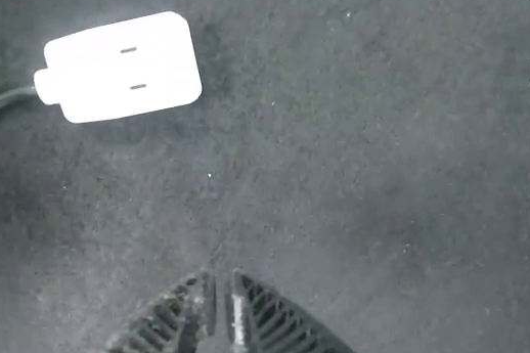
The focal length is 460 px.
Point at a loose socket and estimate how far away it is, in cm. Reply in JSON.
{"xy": [121, 68], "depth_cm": 16.0}
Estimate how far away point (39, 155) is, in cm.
18.3
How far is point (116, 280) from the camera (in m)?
0.200
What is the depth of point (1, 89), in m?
0.175
